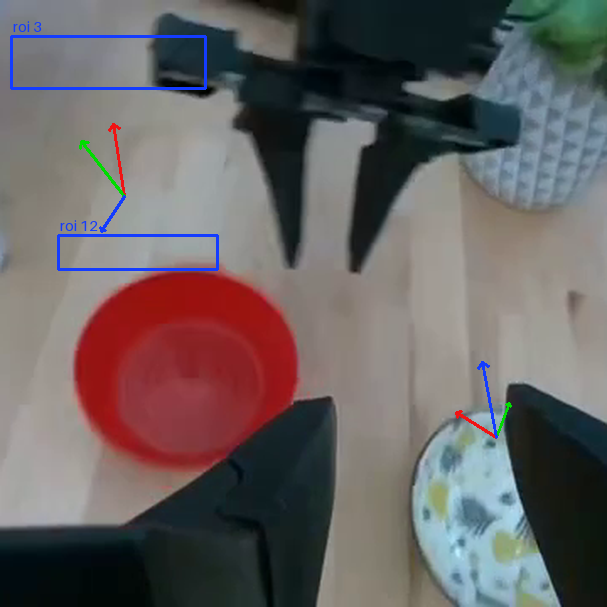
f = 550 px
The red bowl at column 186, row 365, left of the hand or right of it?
Aligning the TCP with the red bowl at column 186, row 365 requires a shift to the left.
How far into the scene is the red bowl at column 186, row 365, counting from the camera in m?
Seen from the camera, the red bowl at column 186, row 365 lies at a depth of 0.34 m.
